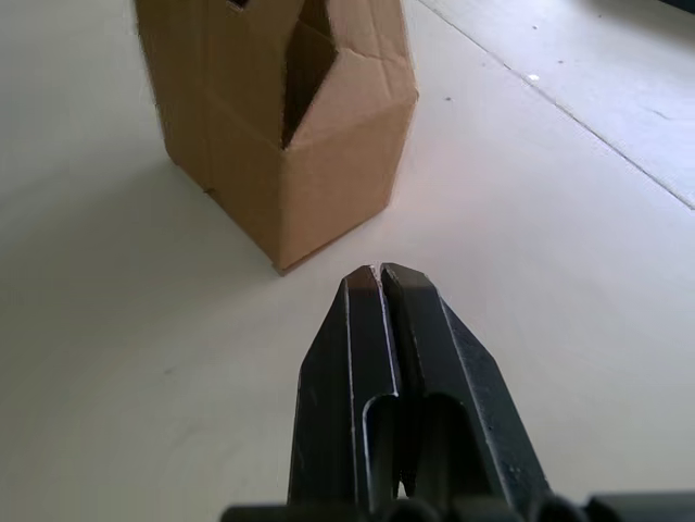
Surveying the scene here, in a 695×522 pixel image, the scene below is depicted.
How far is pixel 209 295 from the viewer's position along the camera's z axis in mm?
184

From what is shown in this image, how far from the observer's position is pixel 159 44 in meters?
0.17

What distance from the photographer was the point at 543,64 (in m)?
0.31

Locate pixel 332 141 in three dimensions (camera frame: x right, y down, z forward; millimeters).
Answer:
(-6, -42, 155)

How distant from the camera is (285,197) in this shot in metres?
0.16

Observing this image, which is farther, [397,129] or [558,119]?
[558,119]

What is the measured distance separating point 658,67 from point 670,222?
0.17 m

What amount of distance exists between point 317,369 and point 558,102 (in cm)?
29.2

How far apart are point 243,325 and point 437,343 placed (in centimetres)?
12.5

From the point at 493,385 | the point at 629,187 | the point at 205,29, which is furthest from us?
the point at 629,187

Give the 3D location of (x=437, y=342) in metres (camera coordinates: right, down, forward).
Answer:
(0.014, 0.013, 0.067)

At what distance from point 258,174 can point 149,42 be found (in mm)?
77

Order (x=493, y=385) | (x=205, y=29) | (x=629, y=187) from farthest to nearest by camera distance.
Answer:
(x=629, y=187), (x=205, y=29), (x=493, y=385)

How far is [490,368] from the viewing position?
0.216ft

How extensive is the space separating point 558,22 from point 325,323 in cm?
39.6

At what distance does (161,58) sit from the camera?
17.5 centimetres

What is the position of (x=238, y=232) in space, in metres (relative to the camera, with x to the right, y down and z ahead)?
(-0.053, -0.012, 0.206)

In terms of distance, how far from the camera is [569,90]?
0.30m

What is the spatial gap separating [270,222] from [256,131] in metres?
0.04

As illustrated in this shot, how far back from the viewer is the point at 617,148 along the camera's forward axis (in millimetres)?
260

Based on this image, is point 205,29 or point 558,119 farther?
point 558,119

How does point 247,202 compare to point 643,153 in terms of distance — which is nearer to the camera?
point 247,202

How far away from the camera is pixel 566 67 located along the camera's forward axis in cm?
31.3
